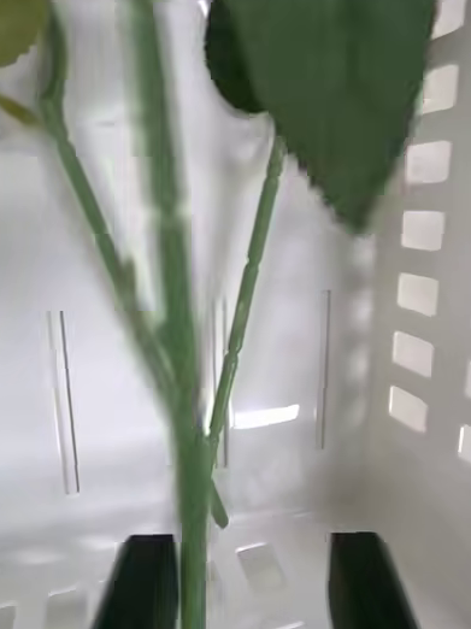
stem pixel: column 181, row 383
